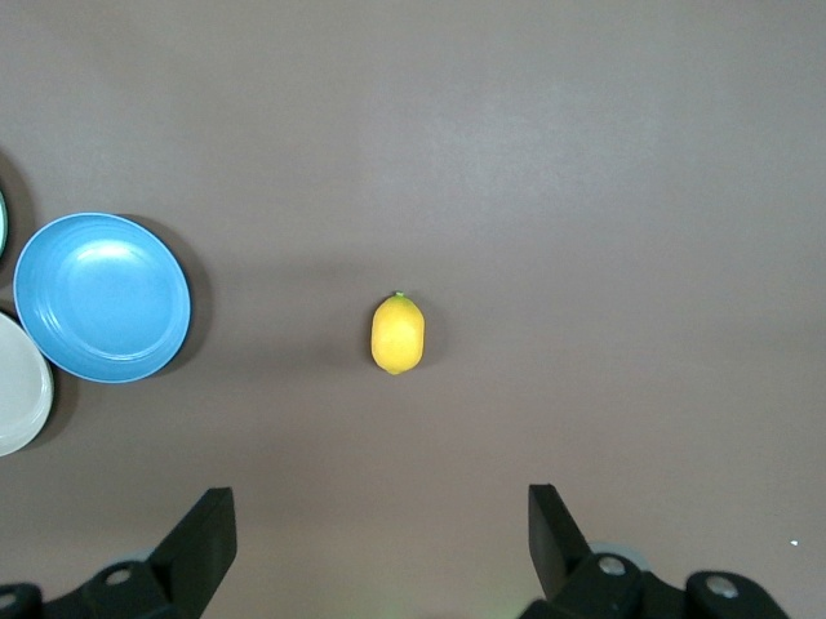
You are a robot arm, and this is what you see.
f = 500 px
[request] Could you estimate how far the lemon @ (x=396, y=342) is from the fingertips of the gripper? Use cm. Digits only.
[reply] 38.0
